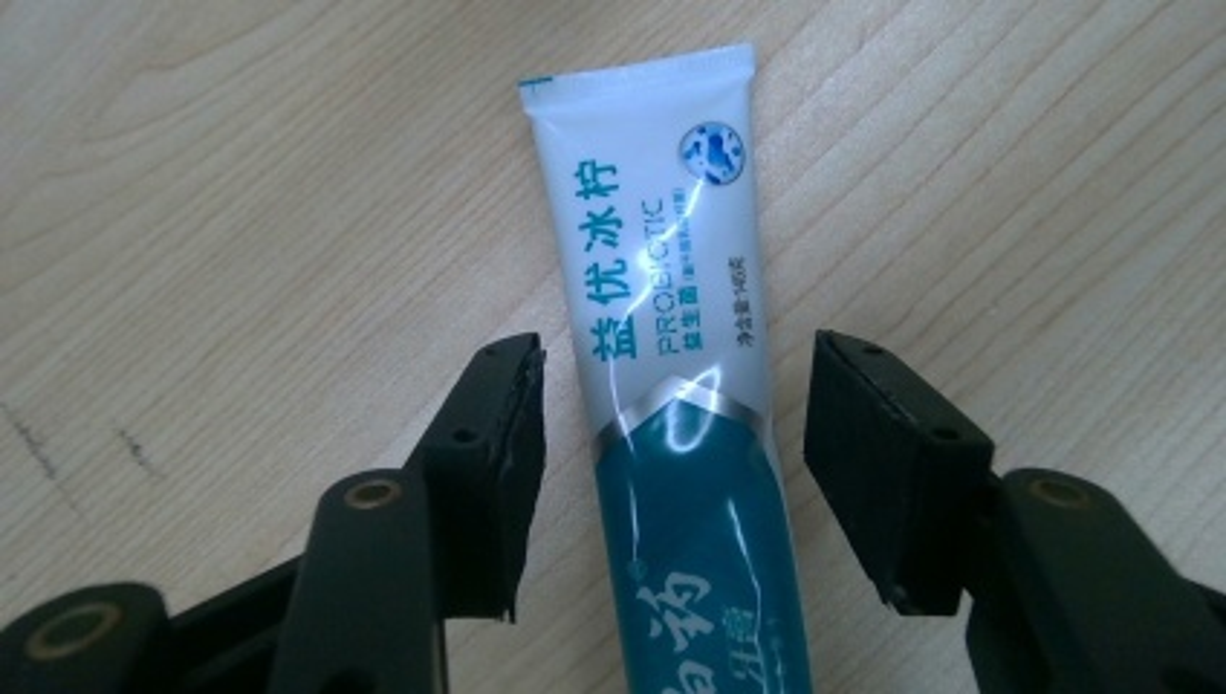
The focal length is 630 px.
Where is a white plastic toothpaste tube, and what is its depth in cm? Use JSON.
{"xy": [640, 125], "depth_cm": 11.9}
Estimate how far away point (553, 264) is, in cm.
13.5
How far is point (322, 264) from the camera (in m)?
0.14
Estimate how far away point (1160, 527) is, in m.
0.12
